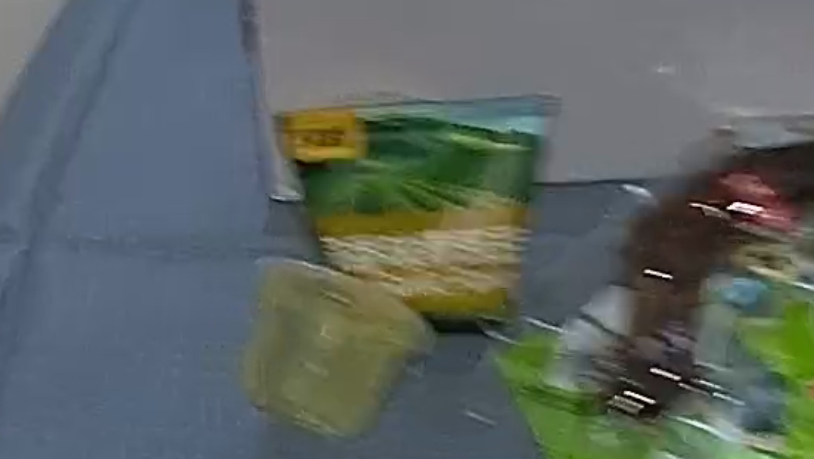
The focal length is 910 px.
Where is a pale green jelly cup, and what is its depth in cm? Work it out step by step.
Position in the image: (329, 357)
Edge pixels: (315, 433), (354, 273)
Size in pixels = √((354 − 315)² + (433 − 273)²) = 165 px
Actual size ≈ 4.0 cm
Distance = focal length × actual size / size in pixels = 910 × 4.0 / 165 = 22.1 cm
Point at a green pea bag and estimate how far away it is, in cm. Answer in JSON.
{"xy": [425, 210], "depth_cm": 23.1}
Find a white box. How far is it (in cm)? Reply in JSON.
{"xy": [646, 18], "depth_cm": 26.0}
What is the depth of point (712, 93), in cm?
28.5
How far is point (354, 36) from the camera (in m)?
0.248
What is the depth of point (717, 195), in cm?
24.6
